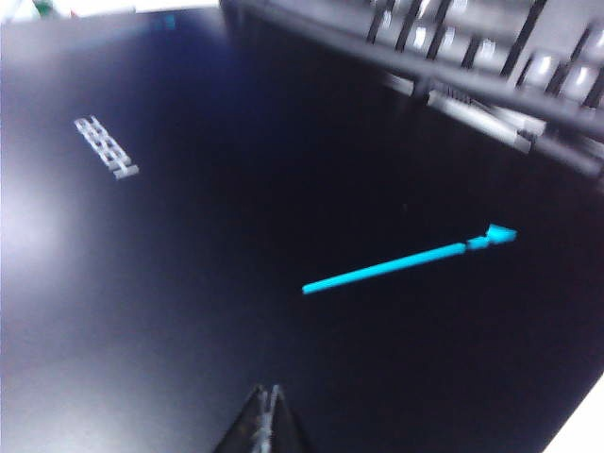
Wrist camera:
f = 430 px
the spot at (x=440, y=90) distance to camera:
0.26 meters.
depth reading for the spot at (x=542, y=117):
0.23 meters.
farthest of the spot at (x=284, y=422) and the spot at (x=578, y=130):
The spot at (x=578, y=130).
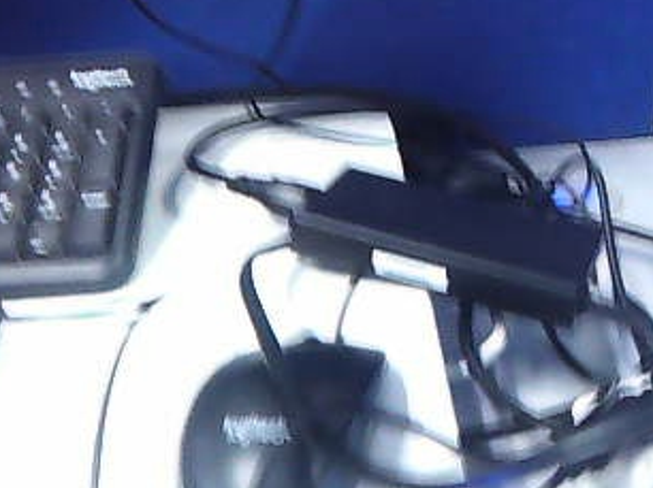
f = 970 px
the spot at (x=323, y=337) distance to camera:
0.39 meters.
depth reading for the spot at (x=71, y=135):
0.49 meters.
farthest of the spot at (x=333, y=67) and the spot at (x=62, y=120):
The spot at (x=333, y=67).
